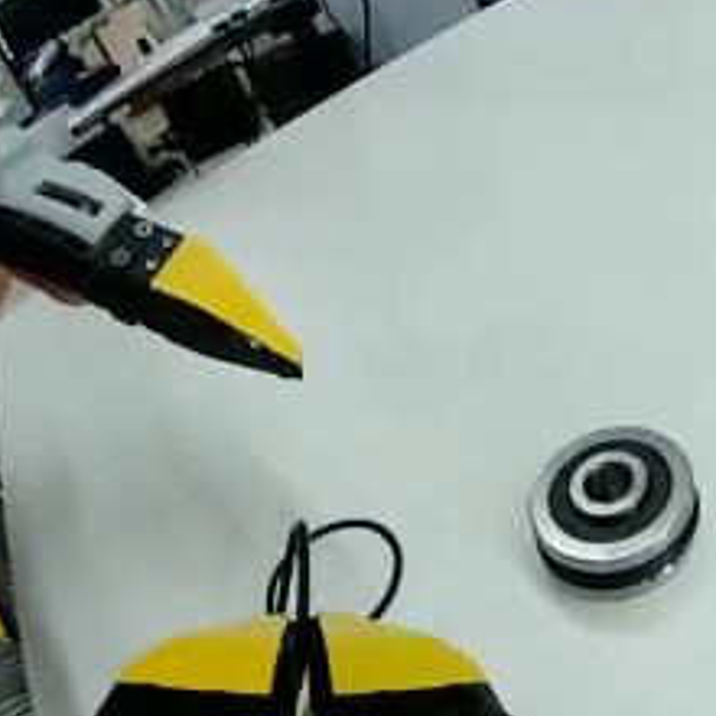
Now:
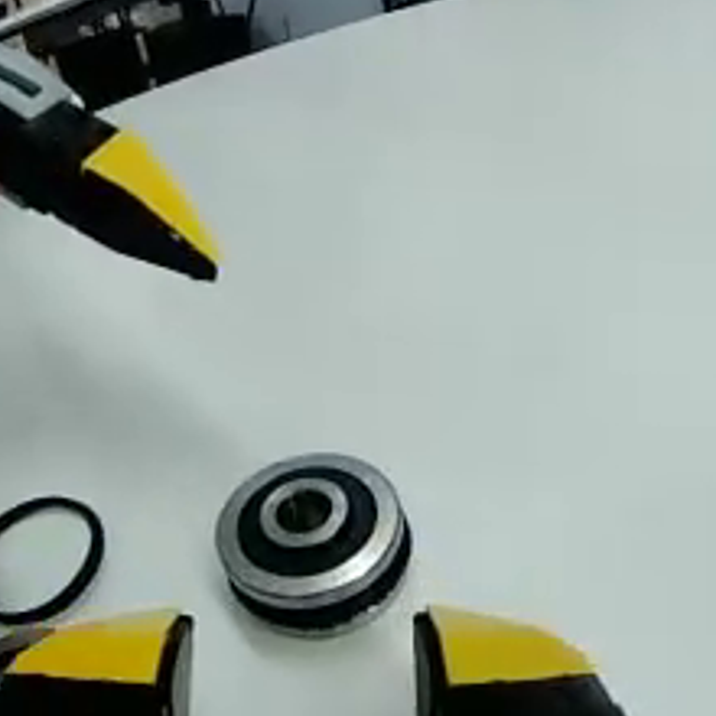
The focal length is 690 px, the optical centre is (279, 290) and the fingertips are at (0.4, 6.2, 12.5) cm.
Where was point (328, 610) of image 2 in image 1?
[634, 571]
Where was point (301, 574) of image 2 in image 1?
[607, 540]
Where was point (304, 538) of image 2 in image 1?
[610, 507]
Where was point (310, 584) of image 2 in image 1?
[616, 549]
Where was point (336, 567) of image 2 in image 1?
[639, 532]
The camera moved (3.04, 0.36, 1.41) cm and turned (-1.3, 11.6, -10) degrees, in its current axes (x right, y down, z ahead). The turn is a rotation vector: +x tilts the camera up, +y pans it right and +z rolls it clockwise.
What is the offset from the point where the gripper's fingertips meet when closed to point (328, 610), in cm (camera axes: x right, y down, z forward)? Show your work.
Match in image 1: (634, 571)
Lens distortion: too large to triangulate
Estimated depth ≈ 13.2 cm
Right of the camera ≈ 1.0 cm
Down from the camera ≈ 6.6 cm
Offset = (right, down, depth) - fingertips = (1.0, 6.6, 13.2) - (0.4, 6.2, 12.5) = (0.6, 0.4, 0.7) cm
Would closing now pinch that exact spot? maybe
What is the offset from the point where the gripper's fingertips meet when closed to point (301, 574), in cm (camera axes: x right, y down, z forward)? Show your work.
Match in image 1: (607, 540)
Lens distortion: too large to triangulate
Estimated depth ≈ 13.4 cm
Right of the camera ≈ 0.4 cm
Down from the camera ≈ 5.9 cm
Offset = (right, down, depth) - fingertips = (0.4, 5.9, 13.4) - (0.4, 6.2, 12.5) = (0.0, -0.3, 0.9) cm
Would closing now pinch that exact spot? maybe
